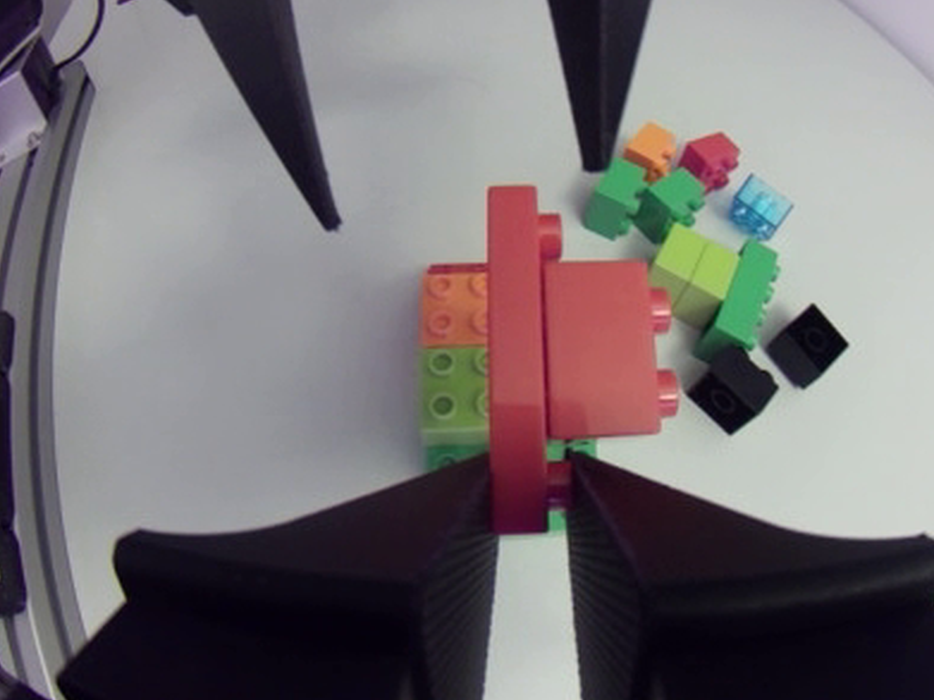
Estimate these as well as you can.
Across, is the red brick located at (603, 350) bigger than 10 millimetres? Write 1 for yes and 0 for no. 1
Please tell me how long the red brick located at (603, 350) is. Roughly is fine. around 38 millimetres
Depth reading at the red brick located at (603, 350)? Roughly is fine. around 116 millimetres
